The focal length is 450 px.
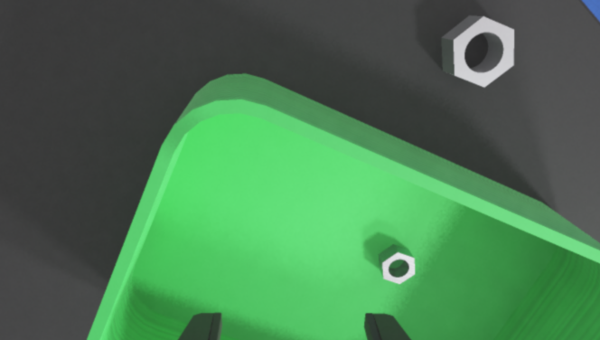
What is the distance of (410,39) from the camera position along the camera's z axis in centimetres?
20.1

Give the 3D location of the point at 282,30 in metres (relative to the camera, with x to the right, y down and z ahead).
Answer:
(-0.008, -0.061, 0.194)

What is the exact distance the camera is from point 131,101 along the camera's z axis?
0.199 m

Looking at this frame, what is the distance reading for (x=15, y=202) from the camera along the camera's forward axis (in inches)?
8.31

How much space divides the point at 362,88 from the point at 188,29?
81 mm

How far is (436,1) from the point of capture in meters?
0.196

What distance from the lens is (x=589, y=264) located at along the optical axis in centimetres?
21.8

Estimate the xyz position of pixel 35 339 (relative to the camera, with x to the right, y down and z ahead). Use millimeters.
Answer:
(-141, 90, 239)

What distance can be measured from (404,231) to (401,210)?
0.041ft

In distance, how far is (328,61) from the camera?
20.1cm

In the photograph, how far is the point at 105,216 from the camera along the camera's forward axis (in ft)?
0.714

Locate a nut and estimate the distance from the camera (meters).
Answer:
(494, 54), 0.199 meters

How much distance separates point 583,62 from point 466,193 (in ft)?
0.333

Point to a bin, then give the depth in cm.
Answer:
(321, 242), 22.9 cm

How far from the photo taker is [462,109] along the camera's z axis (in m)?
0.214

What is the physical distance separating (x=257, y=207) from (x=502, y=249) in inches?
5.12
